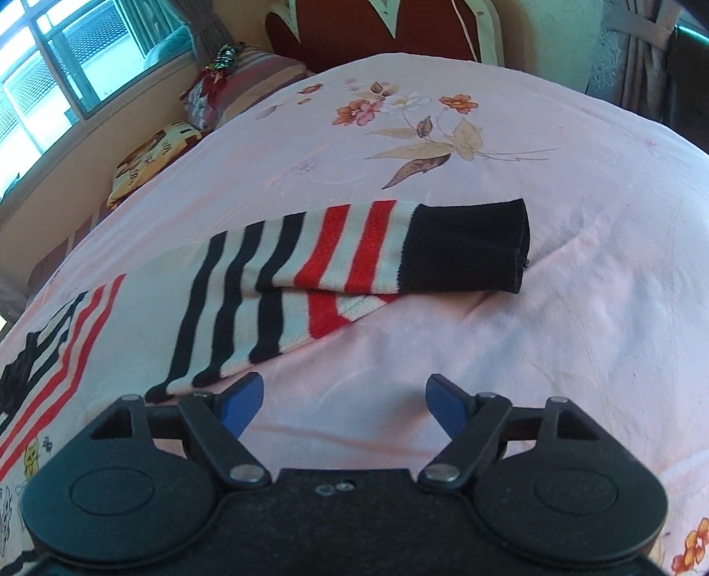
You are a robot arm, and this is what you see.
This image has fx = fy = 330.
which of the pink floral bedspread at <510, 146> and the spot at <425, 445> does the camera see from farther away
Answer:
pink floral bedspread at <510, 146>
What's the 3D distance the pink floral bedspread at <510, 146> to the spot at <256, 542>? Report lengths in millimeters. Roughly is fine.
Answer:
295
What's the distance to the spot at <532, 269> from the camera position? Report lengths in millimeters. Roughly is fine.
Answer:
165
